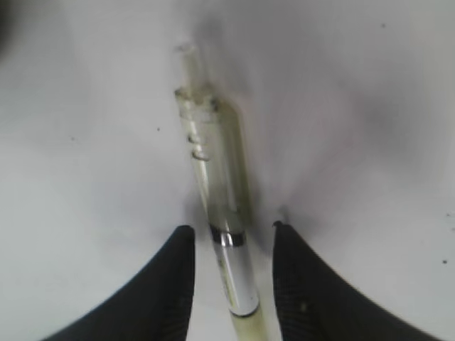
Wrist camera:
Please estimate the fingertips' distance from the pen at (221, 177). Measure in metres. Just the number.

0.031

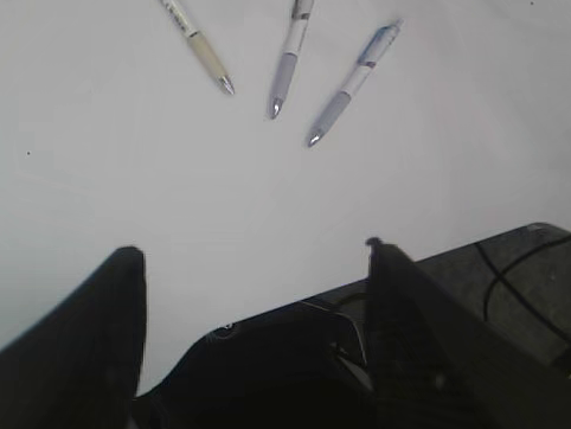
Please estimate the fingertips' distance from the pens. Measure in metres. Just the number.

0.368

